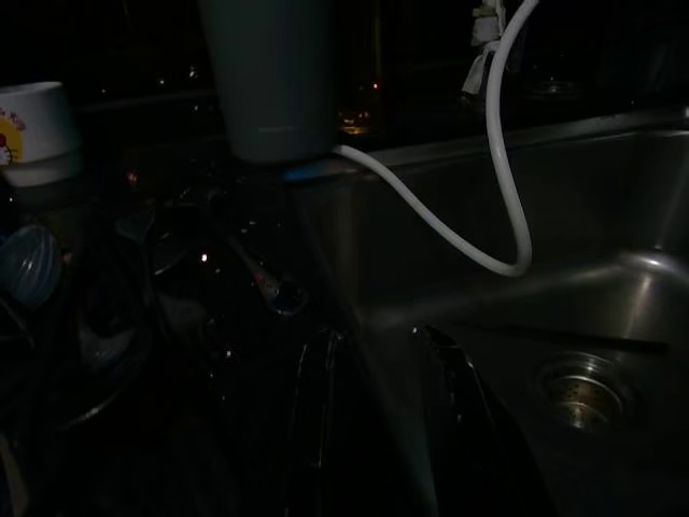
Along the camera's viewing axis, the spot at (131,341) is 17 cm out.
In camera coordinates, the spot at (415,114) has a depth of 53 cm.
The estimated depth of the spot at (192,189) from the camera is 37 cm.
